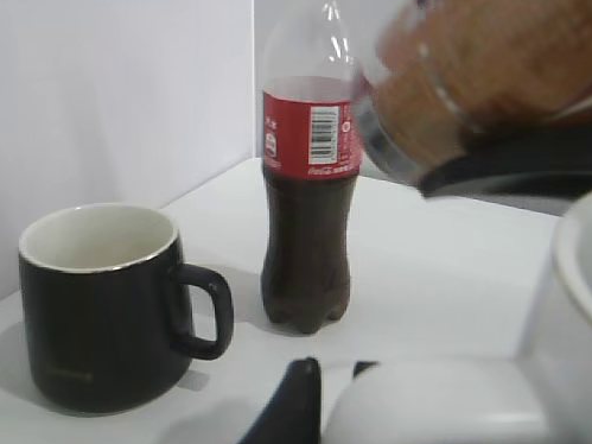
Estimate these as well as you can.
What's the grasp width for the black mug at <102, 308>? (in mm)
107 mm.

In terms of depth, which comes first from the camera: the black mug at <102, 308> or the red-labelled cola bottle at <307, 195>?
The black mug.

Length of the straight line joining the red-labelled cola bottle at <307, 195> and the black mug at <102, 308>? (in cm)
13.2 cm.

